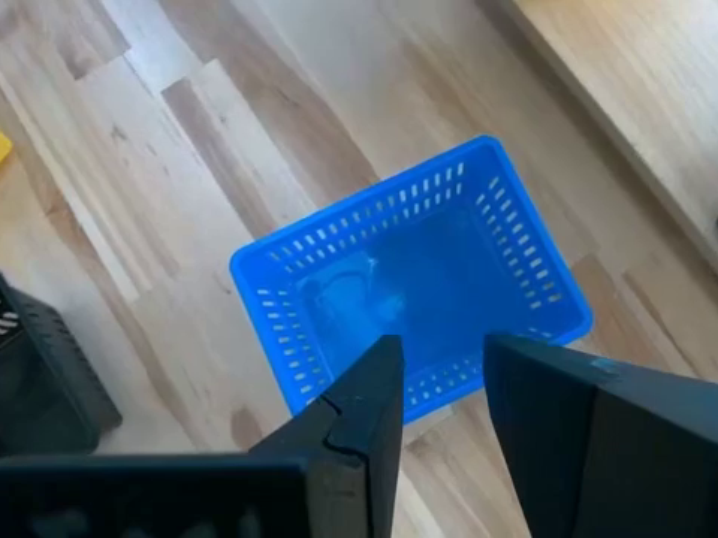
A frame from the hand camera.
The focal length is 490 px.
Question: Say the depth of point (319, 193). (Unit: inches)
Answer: It's about 12.3 in away.

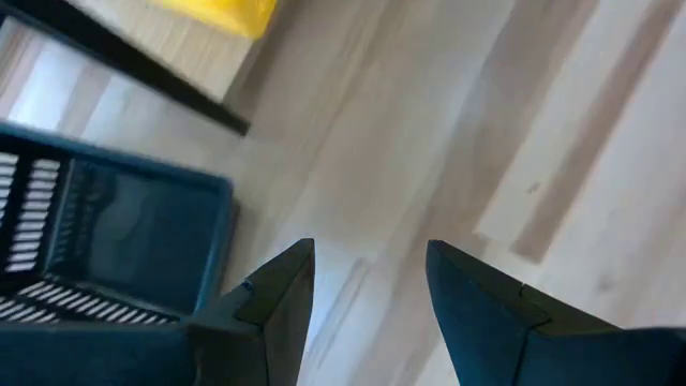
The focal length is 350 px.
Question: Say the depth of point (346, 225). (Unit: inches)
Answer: It's about 8.8 in away.

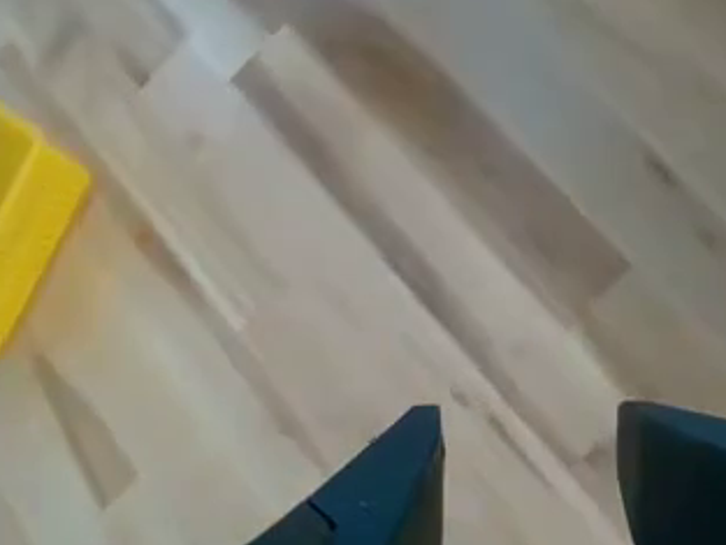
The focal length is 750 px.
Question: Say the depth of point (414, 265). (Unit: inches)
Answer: It's about 15.0 in away.

